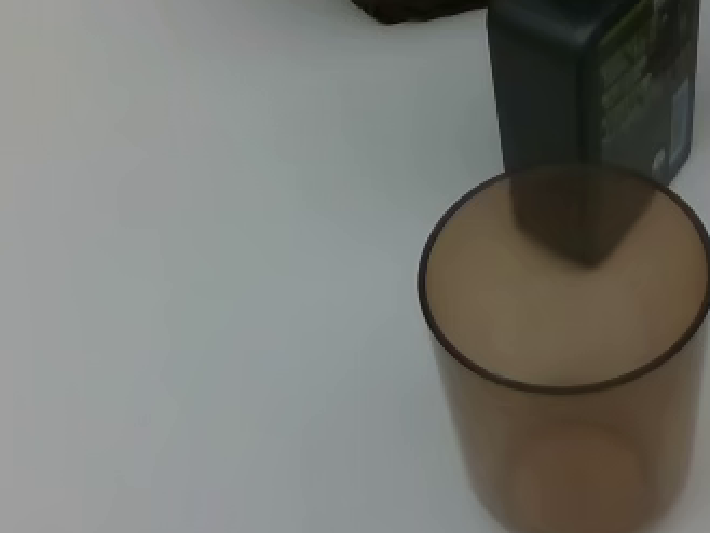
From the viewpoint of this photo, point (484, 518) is 385 millimeters away.
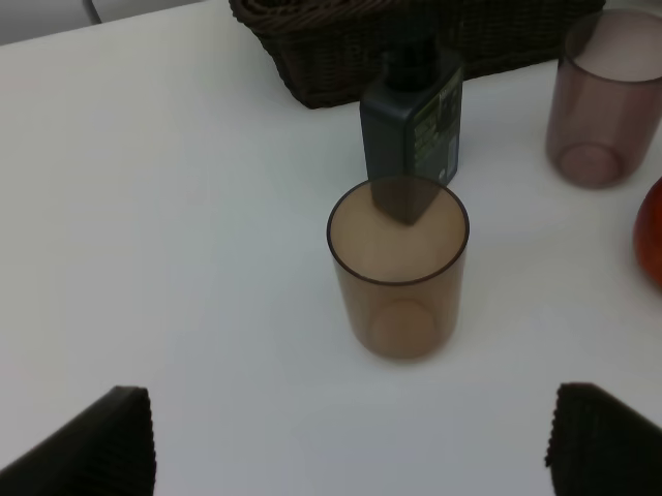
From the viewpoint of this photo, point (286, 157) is 496 millimeters away.
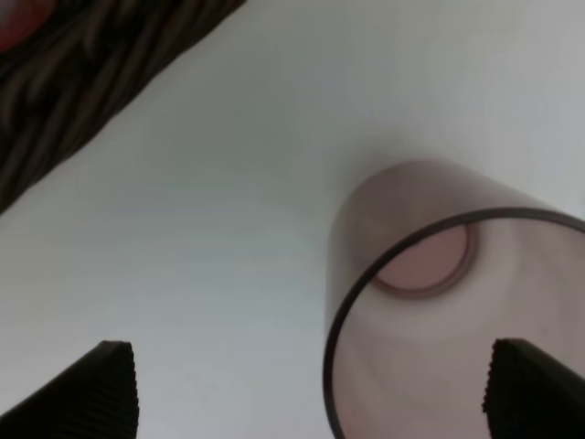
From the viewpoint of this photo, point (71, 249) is 215 millimeters away.
